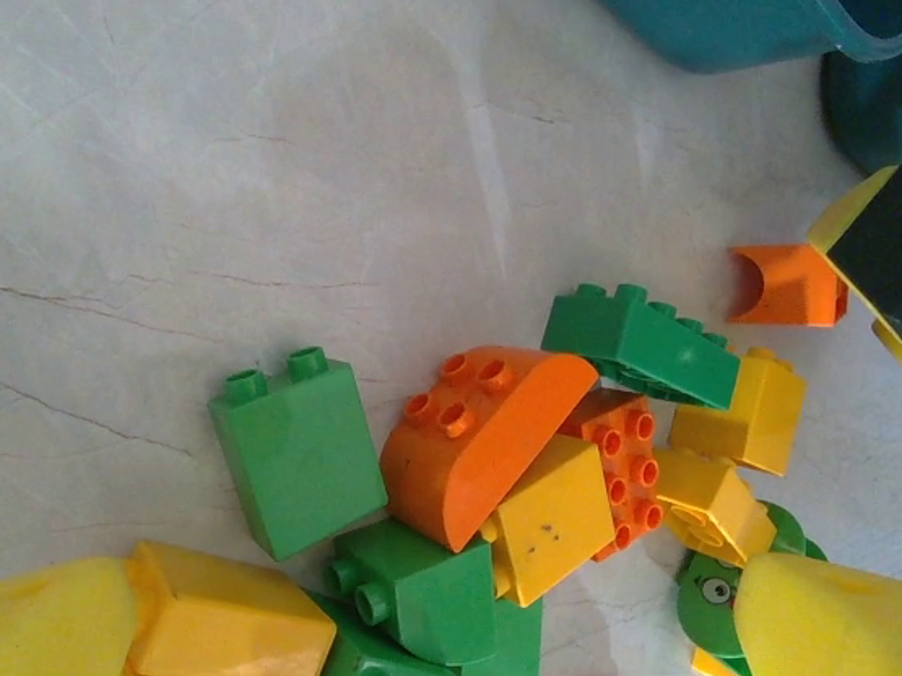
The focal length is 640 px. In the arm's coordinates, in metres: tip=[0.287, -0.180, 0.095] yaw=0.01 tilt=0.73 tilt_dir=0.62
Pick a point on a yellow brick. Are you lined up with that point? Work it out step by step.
Yellow brick: at (228, 619)
Going straight down, the gripper lands at: (267, 493)
Error right in the picture ≈ -0.015 m
Error up in the picture ≈ -0.019 m
Picture right, in the arm's axes = (cos(yaw), sin(yaw)) = (cos(0.01), sin(0.01)) = (1.000, 0.010)
Picture up, in the arm's axes = (-sin(yaw), cos(yaw)) = (-0.010, 1.000)
Move = error right × picture right + error up × picture up = -0.015 × (1.000, 0.010) + (-0.019) × (-0.010, 1.000) = (-0.015, -0.019) m
New position = tip + move = (0.287, -0.180) + (-0.015, -0.019) = (0.272, -0.199) m
Distance to move = √((-0.015)² + (-0.019)²) = 0.024 m
Lined up (within 0.02 m)? 0.024 ≥ 0.02, so no
